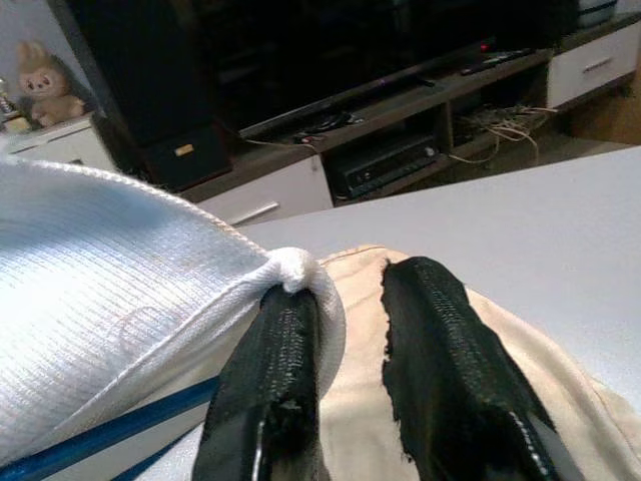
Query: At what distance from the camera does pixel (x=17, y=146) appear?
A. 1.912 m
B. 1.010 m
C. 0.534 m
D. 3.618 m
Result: B. 1.010 m
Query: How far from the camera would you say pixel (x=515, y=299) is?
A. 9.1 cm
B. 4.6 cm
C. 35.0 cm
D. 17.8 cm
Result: C. 35.0 cm
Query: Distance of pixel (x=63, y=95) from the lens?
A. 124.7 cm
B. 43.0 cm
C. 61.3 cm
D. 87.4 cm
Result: A. 124.7 cm
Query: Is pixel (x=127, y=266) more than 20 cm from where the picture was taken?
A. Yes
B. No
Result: B. No
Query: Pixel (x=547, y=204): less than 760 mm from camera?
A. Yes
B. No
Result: A. Yes
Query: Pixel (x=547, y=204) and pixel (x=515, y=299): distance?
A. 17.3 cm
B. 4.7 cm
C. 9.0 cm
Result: A. 17.3 cm
